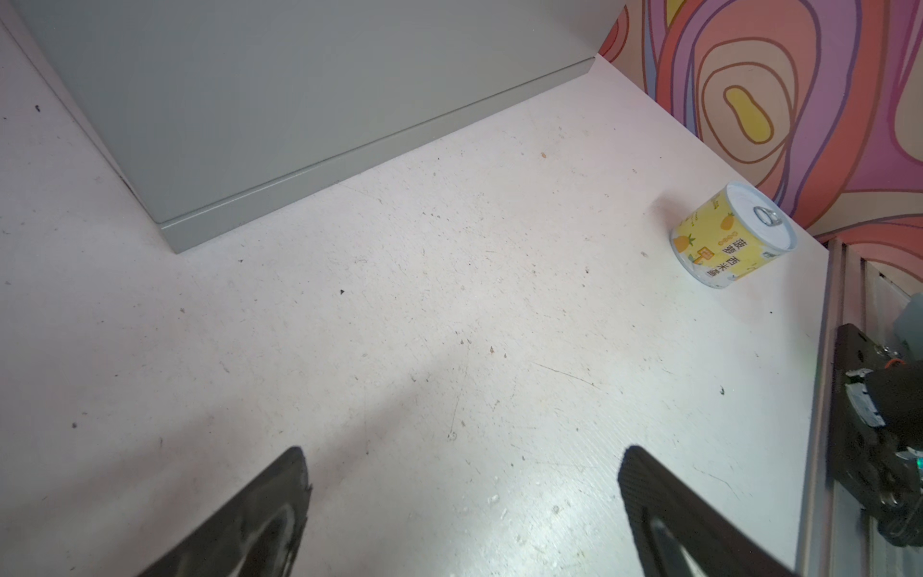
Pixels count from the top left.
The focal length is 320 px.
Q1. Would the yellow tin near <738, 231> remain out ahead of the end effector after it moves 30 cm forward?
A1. No

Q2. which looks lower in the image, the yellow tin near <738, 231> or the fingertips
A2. The fingertips

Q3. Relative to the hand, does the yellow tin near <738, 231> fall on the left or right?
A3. right

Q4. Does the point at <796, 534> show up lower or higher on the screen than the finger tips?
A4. Lower

